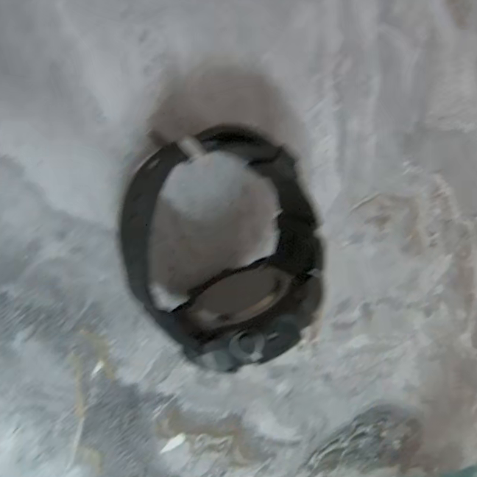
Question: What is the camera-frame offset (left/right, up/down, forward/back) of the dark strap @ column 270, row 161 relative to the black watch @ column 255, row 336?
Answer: Right 0.6 cm; up 5.5 cm; forward 1.0 cm.

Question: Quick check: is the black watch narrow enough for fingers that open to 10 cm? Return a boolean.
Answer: True

